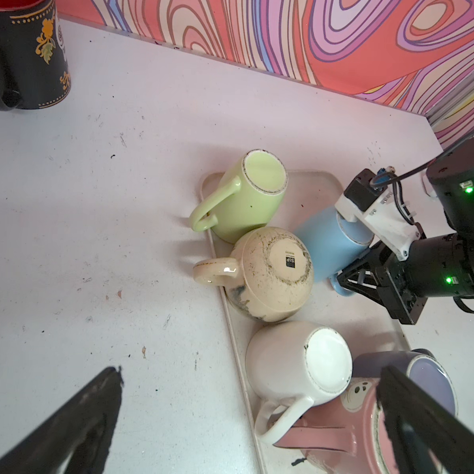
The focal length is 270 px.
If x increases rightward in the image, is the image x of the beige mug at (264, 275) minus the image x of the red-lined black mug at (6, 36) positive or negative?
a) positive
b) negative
a
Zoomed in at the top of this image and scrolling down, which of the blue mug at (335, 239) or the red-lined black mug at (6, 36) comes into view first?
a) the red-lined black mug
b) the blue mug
a
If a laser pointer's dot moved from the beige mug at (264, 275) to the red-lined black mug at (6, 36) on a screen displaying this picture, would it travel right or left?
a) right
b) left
b
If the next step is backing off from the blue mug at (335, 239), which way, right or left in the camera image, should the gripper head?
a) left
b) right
a
